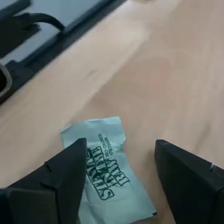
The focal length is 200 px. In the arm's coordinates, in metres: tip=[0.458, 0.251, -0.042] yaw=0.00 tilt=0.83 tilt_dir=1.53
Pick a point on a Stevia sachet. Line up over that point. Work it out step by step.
Stevia sachet: pixel (109, 167)
Going straight down, the gripper lands at: (119, 148)
Gap right in the picture ≈ -0.006 m
Gap up in the picture ≈ -0.011 m
Picture right, in the arm's axes = (cos(yaw), sin(yaw)) = (cos(0.00), sin(0.00)) = (1.000, 0.000)
Picture up, in the arm's axes = (-sin(yaw), cos(yaw)) = (0.000, 1.000)
Move = gap right · picture right + gap up · picture up = -0.006 · (1.000, 0.000) + (-0.011) · (0.000, 1.000) = (-0.006, -0.011) m
Goal = tip + move = (0.458, 0.251) + (-0.006, -0.011) = (0.452, 0.240) m
Distance to move = √((-0.006)² + (-0.011)²) = 0.013 m
Lined up before the move (within 0.02 m)? 0.013 < 0.02, so yes
